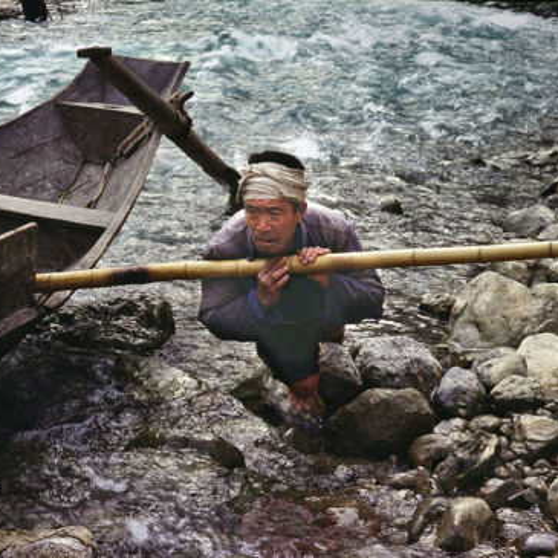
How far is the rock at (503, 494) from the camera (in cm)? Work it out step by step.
Edge pixels: (488, 504), (517, 480)
Real size: about 19.1 cm
Apparent size = sqrt((517 - 488)^2 + (504 - 480)^2) = 38 px
Focal length: about 670 px
Distance = focal length * real size / apparent size = 670 * 19.1 / 38 = 336.8 cm
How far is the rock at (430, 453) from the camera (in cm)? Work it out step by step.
Edge pixels: (407, 451), (451, 451)
Real size: about 24.4 cm
Apparent size = 451 - 407 = 44 px
Distance = focal length * real size / apparent size = 670 * 24.4 / 44 = 371.5 cm
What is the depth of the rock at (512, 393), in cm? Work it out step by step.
Edge pixels: (488, 395), (543, 395)
Real size: about 32.7 cm
Apparent size = 543 - 488 = 55 px
Distance = focal length * real size / apparent size = 670 * 32.7 / 55 = 398.3 cm
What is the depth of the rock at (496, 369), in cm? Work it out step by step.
Edge pixels: (476, 376), (523, 356)
Real size: about 32.1 cm
Apparent size = sqrt((523 - 476)^2 + (376 - 356)^2) = 51 px
Distance = focal length * real size / apparent size = 670 * 32.1 / 51 = 421.7 cm
